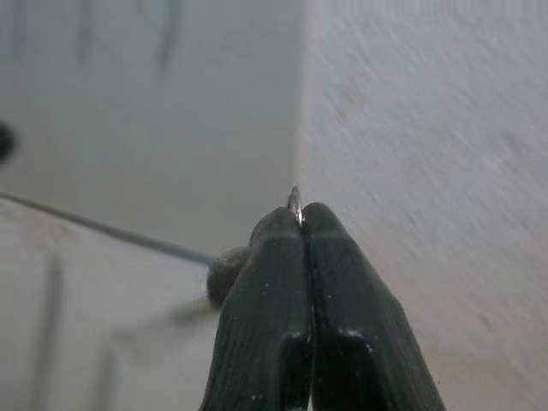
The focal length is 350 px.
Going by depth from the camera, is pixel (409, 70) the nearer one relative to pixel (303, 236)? No
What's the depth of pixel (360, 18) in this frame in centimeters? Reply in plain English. The z-distance from the camera to pixel (360, 18) is 12.8 centimeters.
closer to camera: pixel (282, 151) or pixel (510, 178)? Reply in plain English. Between pixel (282, 151) and pixel (510, 178), the lens is nearest to pixel (510, 178).
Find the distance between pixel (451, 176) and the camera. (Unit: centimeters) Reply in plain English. From where the picture was taken, pixel (451, 176) is about 13.3 centimeters away.
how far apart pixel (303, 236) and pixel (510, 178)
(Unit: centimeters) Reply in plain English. distance from pixel (303, 236) to pixel (510, 178) is roughly 9.2 centimeters
